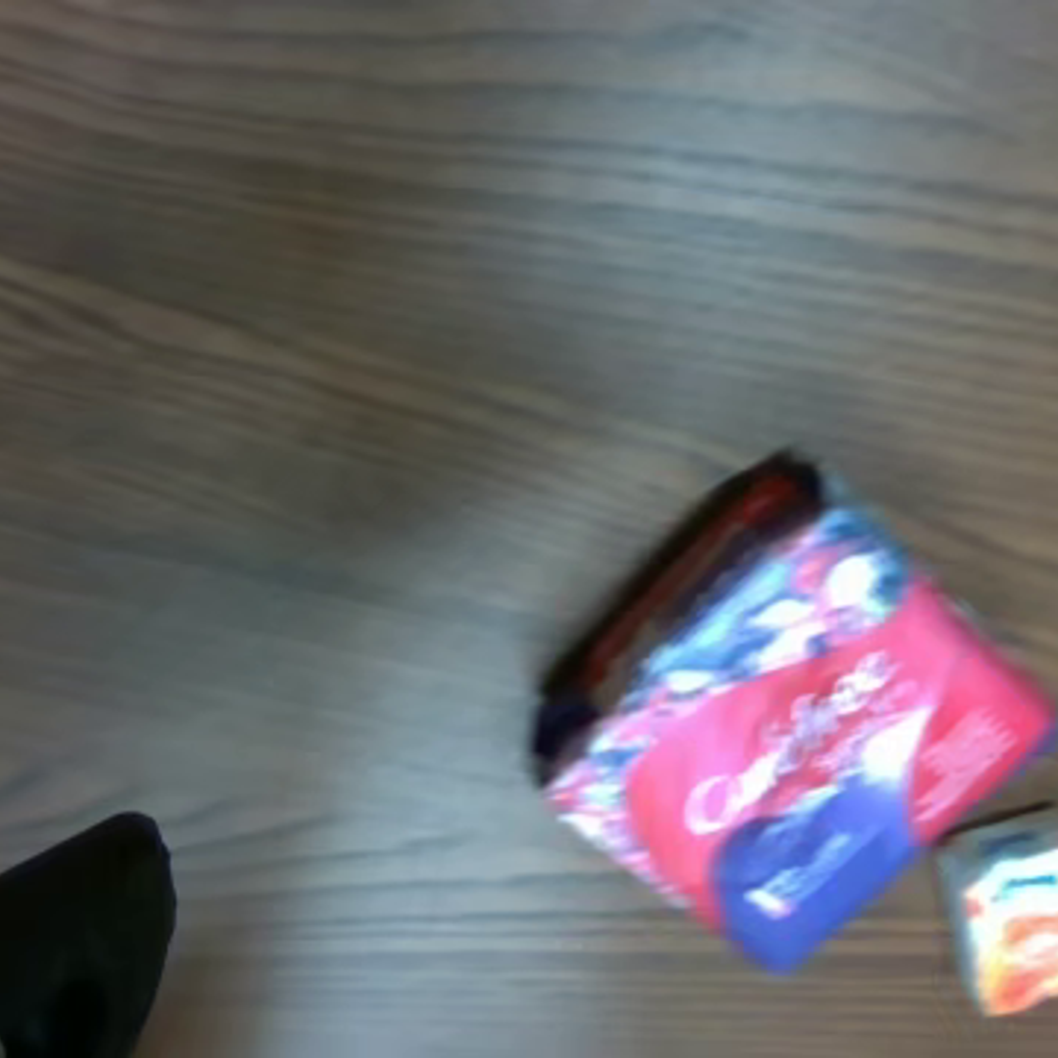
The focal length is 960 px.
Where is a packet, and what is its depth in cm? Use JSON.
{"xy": [789, 709], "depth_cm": 27.3}
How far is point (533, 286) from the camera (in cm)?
28.7
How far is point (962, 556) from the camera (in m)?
0.338
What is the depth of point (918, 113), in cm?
28.7
